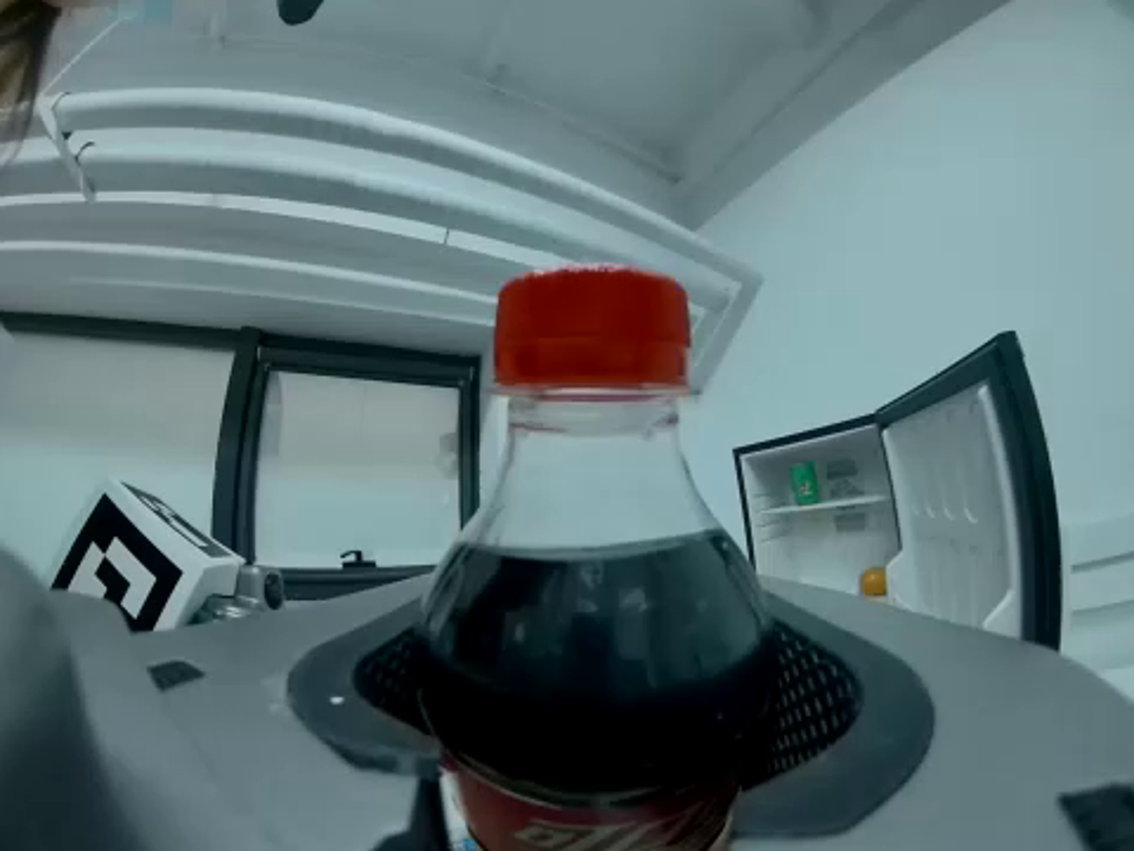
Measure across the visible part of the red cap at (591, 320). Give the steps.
Actual span: about 2.4 cm
Edge pixels: (591, 265), (591, 388)
Apparent span = 388 - 265 = 123 px
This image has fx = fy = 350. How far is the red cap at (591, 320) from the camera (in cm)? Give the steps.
Depth = focal length * actual span / apparent span = 350 * 2.4 / 123 = 6.8 cm
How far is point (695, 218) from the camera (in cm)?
184.1
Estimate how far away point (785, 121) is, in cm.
135.4
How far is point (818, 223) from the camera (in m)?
1.230
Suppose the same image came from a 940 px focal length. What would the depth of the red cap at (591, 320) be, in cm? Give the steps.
Depth = focal length * actual span / apparent span = 940 * 2.4 / 123 = 18.3 cm
